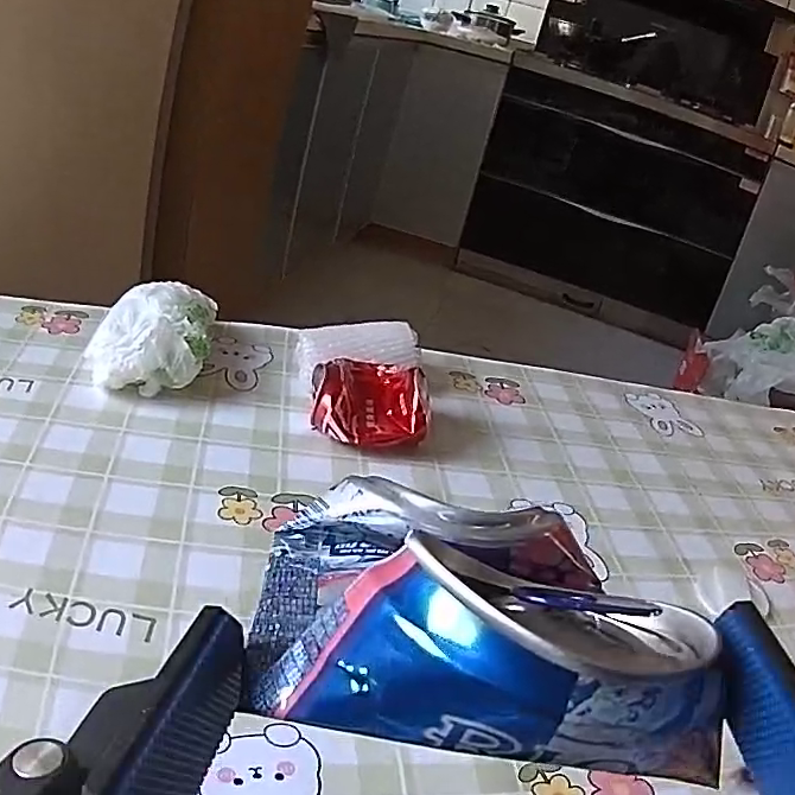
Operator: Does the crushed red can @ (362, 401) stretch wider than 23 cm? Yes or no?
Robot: no
